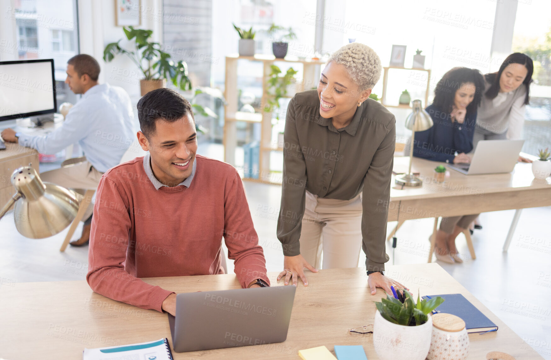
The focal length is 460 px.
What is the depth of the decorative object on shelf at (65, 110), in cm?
388.5
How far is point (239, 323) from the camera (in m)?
1.158
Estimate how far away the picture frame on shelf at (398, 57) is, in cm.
430.9
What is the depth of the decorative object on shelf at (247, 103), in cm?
523.0
